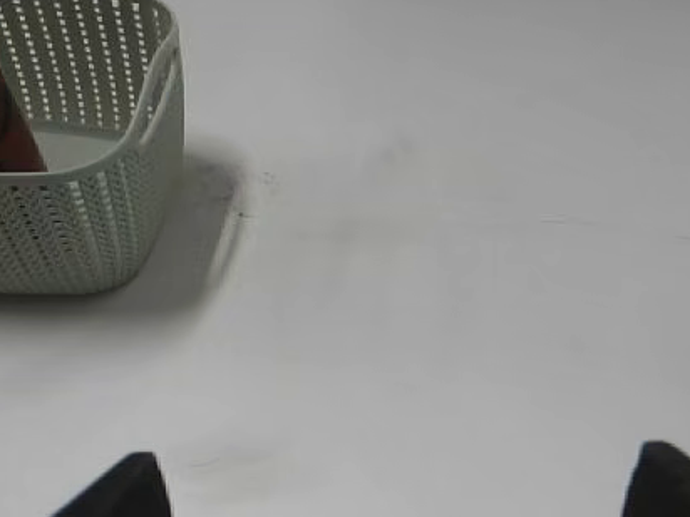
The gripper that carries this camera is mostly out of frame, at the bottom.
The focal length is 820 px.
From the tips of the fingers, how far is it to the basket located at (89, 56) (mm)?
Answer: 405
